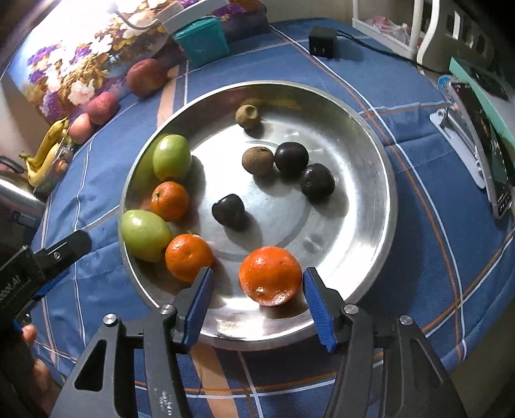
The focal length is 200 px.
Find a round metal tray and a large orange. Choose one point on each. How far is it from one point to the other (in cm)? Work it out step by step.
Round metal tray: pixel (380, 167), depth: about 11.8 cm
Large orange: pixel (270, 274), depth: about 11.0 cm
Offset across the image: about 10.6 cm
Depth offset = 11.8 - 11.0 = 0.8 cm
Straight-line distance = sqrt(offset across the image^2 + depth offset^2) = sqrt(10.6^2 + 0.8^2) = 10.6 cm
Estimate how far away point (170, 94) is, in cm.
24.1
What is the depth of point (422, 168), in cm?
13.6
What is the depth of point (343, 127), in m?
0.143
